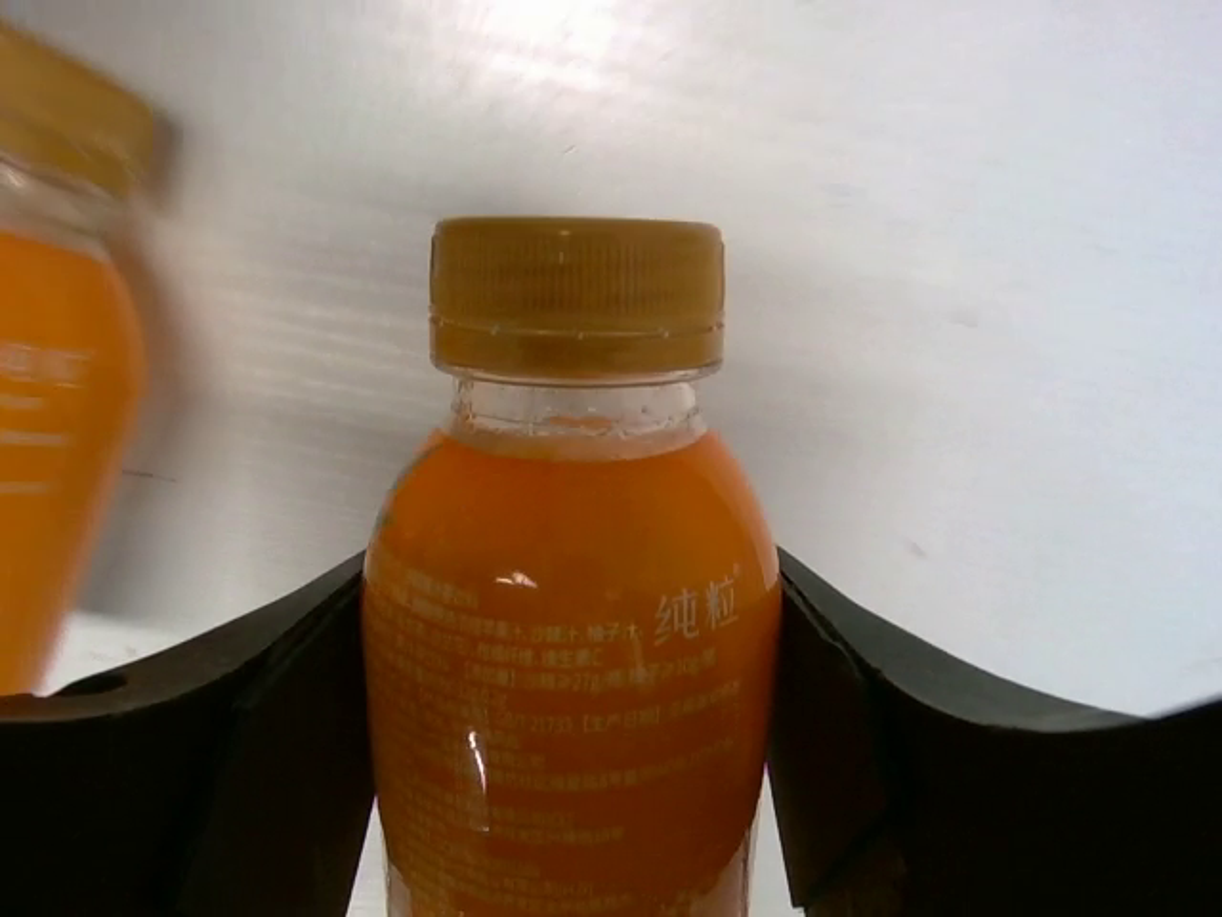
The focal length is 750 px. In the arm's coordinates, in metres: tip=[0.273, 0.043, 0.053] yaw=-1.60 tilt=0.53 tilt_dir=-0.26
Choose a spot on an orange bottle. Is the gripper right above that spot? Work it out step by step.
Orange bottle: at (573, 631)
Spot straight below the gripper: (579, 553)
Error right in the picture ≈ -0.007 m
Error up in the picture ≈ 0.021 m (measured parallel to the ground, though from here the point appears below the landing spot)
Picture right, in the arm's axes = (cos(yaw), sin(yaw)) = (cos(-1.60), sin(-1.60)) = (-0.029, -1.000)
Picture up, in the arm's axes = (-sin(yaw), cos(yaw)) = (1.000, -0.029)
Move = error right × picture right + error up × picture up = -0.007 × (-0.029, -1.000) + 0.021 × (1.000, -0.029) = (0.021, 0.006) m
New position = tip + move = (0.273, 0.043) + (0.021, 0.006) = (0.294, 0.049) m
Length of the move = √(0.021² + 0.006²) = 0.022 m
Lined up (within 0.02 m)? 0.022 ≥ 0.02, so no
